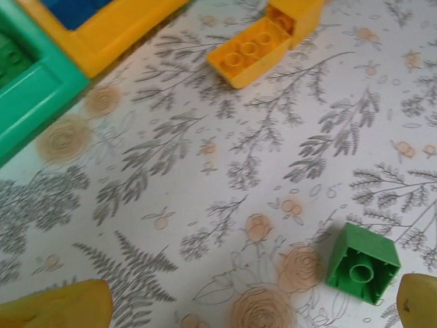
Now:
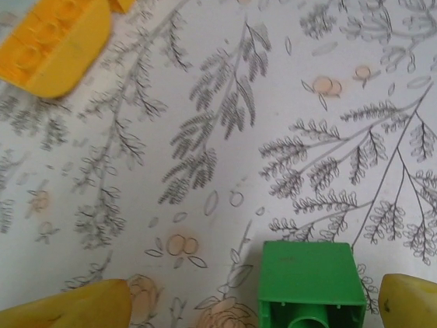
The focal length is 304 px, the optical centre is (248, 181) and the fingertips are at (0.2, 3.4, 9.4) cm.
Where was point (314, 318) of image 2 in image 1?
[368, 267]
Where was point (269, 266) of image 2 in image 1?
[350, 233]
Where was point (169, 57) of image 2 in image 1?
[312, 90]
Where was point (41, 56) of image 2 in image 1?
[244, 64]
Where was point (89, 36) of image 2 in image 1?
[271, 60]
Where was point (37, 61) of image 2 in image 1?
[240, 66]
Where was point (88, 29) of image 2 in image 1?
[273, 56]
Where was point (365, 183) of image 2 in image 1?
[409, 214]
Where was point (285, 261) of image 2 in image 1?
[359, 235]
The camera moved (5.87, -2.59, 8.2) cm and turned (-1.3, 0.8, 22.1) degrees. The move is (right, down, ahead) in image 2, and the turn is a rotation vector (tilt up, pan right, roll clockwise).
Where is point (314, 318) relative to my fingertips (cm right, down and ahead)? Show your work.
Same point in image 1: (368, 267)
Lens distortion: small
With the camera's turn undone = (368, 267) rotated by (1.3, -0.8, -22.1) degrees = (385, 209)
Parallax in y = 209 - 318 = -109 px
Pixels from centre = 209 - 181 = 28 px
Depth = (focal length · move down - pixels from centre · move ahead) / parallax = (304 · (-2.59) - 28 · 8.2) / (-109) = (-787.36 - 229.6) / (-109) = -1016.96 / (-109) = 9.3 cm
Right of the camera = (x - centre x) · depth / focal length = (314 - 248) · 9.3 / 304 = 2.0 cm
Down from the camera = (y - centre y) · depth / focal length = (318 - 181) · 9.3 / 304 = 4.2 cm
From the fingertips = (right, down, depth) - fingertips = (2.0, 4.2, 9.3) - (0.2, 3.4, 9.4) = (1.8, 0.8, -0.1) cm
Between the fingers? yes
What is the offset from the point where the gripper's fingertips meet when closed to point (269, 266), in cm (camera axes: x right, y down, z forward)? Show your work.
Same point in image 1: (350, 233)
Lens distortion: small
With the camera's turn undone = (350, 233) rotated by (1.3, -0.8, -22.1) degrees = (356, 185)
Parallax in x = 356 - 269 = 87 px
Pixels from centre = 356 - 248 = 108 px
Depth = (focal length · move right - pixels from centre · move ahead) / parallax = (304 · 5.87 - 108 · 8.2) / 87 = (1784.48 - 885.6) / 87 = 898.88 / 87 = 10.3 cm
Right of the camera = (x - centre x) · depth / focal length = (269 - 248) · 10.3 / 304 = 0.7 cm
Down from the camera = (y - centre y) · depth / focal length = (266 - 181) · 10.3 / 304 = 2.9 cm
From the fingertips = (right, down, depth) - fingertips = (0.7, 2.9, 10.3) - (0.2, 3.4, 9.4) = (0.5, -0.5, 0.9) cm
Between the fingers? maybe
